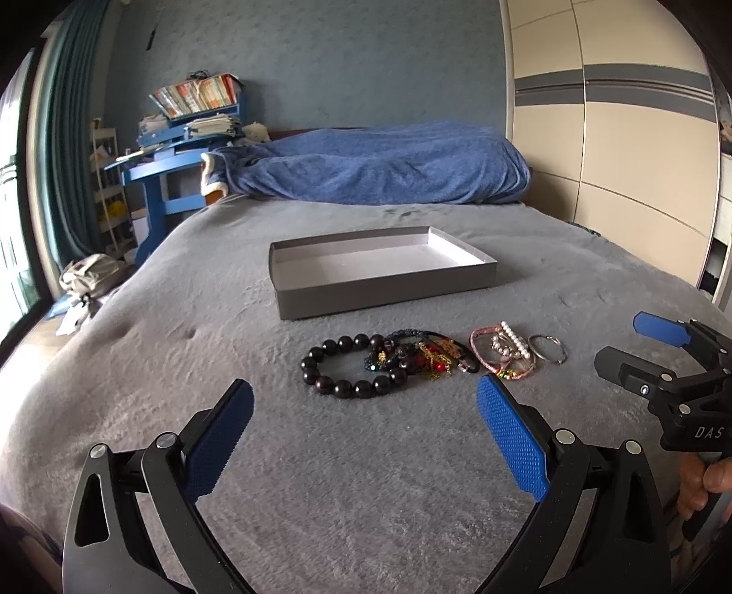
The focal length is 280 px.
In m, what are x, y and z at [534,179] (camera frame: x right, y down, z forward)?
(1.169, -0.856, 1.581)

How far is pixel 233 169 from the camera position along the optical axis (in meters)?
0.94

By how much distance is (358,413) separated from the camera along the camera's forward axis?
191mm

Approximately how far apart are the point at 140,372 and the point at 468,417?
11.59 inches

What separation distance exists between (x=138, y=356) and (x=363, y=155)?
3.802 feet

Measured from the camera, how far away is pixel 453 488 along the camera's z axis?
0.434 feet

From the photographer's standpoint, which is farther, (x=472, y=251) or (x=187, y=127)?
(x=187, y=127)

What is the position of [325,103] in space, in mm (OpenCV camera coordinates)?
(-267, -1281, 1479)

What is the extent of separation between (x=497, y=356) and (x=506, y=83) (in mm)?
2369

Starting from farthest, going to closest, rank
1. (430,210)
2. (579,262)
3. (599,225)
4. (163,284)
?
(599,225)
(430,210)
(579,262)
(163,284)

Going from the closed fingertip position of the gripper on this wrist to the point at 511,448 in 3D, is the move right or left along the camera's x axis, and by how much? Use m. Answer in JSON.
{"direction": "right", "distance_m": 0.049}

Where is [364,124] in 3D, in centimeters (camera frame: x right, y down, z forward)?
(-1.4, -116.6, 159.1)

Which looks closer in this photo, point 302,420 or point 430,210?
point 302,420

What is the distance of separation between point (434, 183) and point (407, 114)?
3.205ft

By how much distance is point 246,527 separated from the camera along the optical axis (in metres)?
0.11

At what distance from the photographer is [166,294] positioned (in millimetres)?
334

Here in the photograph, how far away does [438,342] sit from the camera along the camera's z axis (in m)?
0.24

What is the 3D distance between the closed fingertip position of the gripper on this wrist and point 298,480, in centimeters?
8.2

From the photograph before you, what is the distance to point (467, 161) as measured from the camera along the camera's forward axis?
1003 millimetres

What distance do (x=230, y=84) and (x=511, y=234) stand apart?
1.75 m

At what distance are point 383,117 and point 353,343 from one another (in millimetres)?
1837

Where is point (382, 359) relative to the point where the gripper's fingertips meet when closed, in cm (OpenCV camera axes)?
(1.4, 1.4, 10.7)

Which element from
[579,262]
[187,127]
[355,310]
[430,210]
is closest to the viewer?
[355,310]

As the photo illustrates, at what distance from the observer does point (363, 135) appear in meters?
1.17

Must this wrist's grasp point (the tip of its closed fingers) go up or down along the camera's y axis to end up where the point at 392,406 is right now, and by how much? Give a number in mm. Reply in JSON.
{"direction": "down", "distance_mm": 41}

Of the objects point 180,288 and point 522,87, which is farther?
point 522,87

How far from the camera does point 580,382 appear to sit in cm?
19.7
